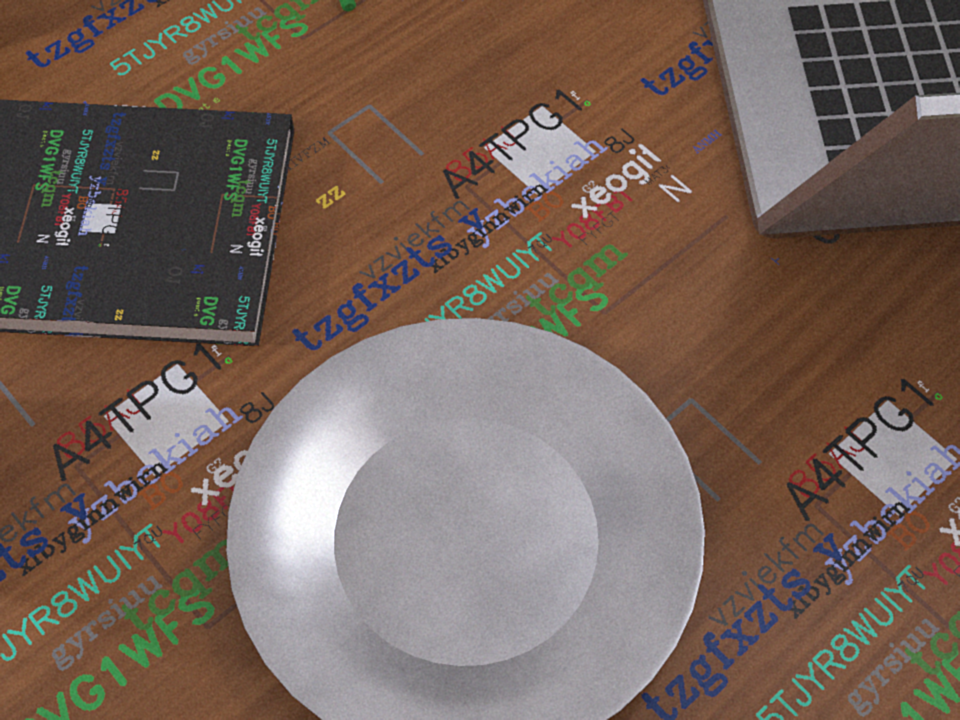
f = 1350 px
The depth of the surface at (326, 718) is 51.8 cm.
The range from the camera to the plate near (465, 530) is 57.3 cm.
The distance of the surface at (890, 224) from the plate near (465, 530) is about 25.4 cm.
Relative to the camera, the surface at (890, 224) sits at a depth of 64.4 cm.
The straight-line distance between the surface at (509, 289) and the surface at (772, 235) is 12.9 cm.
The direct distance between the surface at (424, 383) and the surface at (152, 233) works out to 15.1 cm.
